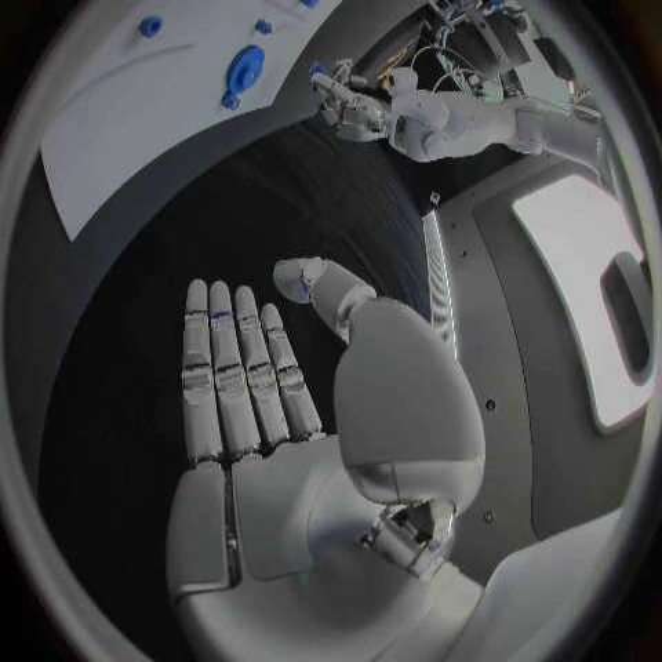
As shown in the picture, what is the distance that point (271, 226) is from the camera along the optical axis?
0.679m

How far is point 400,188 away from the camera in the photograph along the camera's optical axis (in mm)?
2016

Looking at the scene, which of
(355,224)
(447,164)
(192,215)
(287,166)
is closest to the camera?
(192,215)

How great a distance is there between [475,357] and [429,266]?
104.1cm

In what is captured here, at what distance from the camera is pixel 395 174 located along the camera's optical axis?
205.2 cm

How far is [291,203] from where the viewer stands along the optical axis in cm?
77.5

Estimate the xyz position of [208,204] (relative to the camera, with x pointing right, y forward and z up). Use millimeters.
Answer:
(-412, 519, 356)

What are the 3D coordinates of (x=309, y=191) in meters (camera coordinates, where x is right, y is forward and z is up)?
(-0.087, 0.876, 0.594)

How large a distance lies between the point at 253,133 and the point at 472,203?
2.752m

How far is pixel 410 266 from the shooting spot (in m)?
1.538

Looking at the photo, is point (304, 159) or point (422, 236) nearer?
point (304, 159)

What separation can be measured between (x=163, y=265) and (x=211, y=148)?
11.88 inches

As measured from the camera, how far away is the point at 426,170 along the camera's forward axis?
2.087 metres

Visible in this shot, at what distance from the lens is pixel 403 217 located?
1768 mm

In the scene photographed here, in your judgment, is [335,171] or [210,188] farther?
[335,171]

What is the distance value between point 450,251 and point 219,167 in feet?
7.546

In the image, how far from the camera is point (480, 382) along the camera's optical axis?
111.4cm

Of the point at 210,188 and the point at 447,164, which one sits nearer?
the point at 210,188

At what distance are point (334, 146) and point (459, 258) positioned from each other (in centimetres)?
159.8

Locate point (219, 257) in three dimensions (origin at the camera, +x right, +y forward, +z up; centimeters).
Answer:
(-34.4, 52.6, 19.1)

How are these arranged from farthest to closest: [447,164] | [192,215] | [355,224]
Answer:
[447,164] > [355,224] > [192,215]

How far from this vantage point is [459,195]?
2016mm

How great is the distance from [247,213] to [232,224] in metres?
0.080
